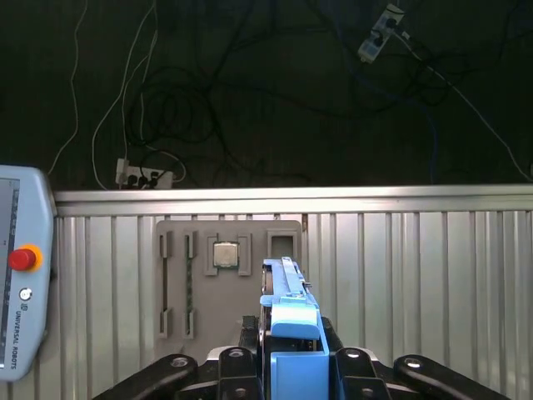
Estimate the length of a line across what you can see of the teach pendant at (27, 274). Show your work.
Real span ≈ 28.3 cm
Edge pixels: (27, 167), (27, 372)
Apparent span = 372 - 167 = 205 px
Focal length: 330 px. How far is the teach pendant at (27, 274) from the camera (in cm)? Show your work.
Distance from the camera = focal length · real span / apparent span = 330 · 28.3 / 205 = 45.6 cm
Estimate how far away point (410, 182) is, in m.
1.31
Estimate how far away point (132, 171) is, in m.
1.32
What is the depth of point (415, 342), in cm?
47.1
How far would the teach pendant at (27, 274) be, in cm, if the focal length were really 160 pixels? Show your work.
Distance from the camera = focal length · real span / apparent span = 160 · 28.3 / 205 = 22.1 cm
